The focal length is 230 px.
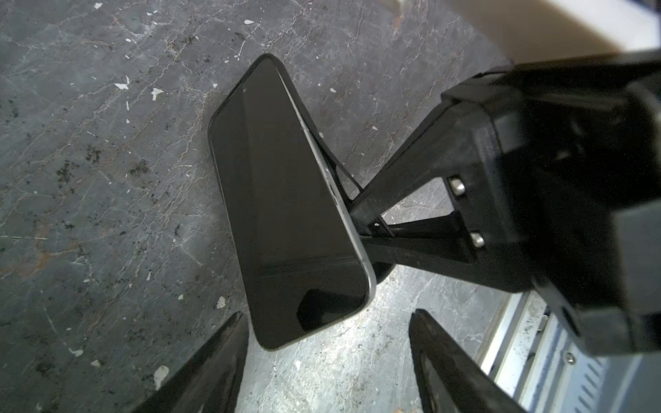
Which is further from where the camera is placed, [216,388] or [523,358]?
[523,358]

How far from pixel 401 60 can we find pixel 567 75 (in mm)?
244

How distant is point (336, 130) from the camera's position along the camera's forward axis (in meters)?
0.229

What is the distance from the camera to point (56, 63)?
0.180 meters

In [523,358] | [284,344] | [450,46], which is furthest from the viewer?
[450,46]

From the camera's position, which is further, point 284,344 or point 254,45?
point 254,45

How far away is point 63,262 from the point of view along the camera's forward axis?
15.3 cm

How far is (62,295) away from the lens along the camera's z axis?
0.149 metres

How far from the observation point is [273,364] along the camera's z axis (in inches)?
6.66

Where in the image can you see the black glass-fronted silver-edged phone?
(286, 207)

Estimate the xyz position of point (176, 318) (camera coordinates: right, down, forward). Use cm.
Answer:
(-10.7, 8.0, 16.1)

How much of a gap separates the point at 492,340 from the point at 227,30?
0.376 metres

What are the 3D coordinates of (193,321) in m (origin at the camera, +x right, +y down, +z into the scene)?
(-0.097, 0.083, 0.163)

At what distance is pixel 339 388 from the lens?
0.580ft

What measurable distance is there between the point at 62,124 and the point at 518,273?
290 millimetres

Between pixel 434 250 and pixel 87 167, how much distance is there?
0.778 ft

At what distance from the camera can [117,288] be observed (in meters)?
0.157

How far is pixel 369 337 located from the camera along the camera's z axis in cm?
19.1
